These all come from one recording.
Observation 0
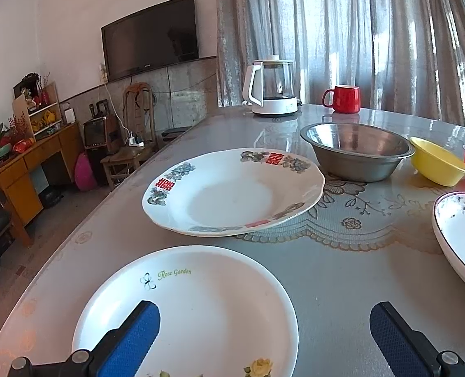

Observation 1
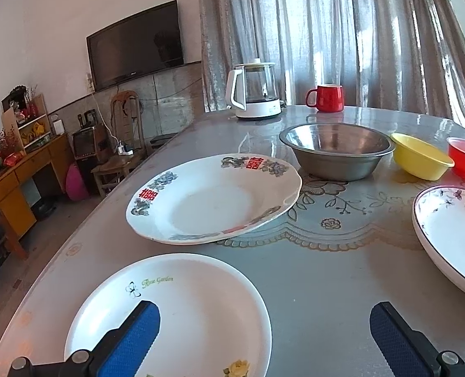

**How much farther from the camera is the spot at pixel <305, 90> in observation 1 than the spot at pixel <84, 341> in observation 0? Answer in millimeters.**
1619 mm

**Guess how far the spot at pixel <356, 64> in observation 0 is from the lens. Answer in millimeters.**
approx. 1542 mm

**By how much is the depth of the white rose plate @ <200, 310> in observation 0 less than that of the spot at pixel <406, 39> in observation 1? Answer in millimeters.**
1087 mm

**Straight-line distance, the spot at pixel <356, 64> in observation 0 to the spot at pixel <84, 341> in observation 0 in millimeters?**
approx. 2014 mm

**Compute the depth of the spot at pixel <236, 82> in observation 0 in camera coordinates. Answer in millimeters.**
approx. 1873 mm

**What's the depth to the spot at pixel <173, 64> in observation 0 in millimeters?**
approx. 1947 mm

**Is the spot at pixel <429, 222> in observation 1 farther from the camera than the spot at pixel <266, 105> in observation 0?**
no

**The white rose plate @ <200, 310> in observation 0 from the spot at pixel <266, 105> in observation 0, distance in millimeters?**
approx. 604 mm

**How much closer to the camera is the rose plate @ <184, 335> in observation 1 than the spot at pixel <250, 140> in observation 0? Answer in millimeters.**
362 mm

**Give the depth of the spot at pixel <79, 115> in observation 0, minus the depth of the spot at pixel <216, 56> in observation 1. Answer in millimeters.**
614 mm

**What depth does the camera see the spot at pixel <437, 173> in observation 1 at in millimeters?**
approx. 280 mm

